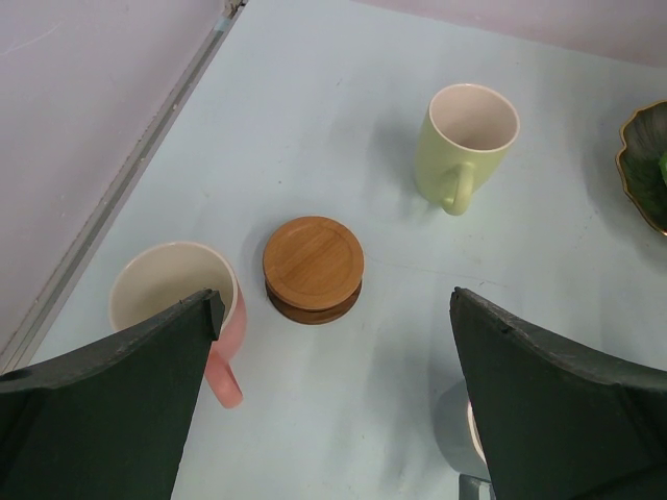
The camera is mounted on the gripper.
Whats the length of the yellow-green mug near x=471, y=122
Approx. 11.6 centimeters
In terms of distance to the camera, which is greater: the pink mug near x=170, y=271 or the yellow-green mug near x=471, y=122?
The yellow-green mug
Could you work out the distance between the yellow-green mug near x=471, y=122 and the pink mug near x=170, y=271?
Approx. 30.4 centimeters
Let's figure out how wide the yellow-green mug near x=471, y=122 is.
Approx. 7.5 centimeters
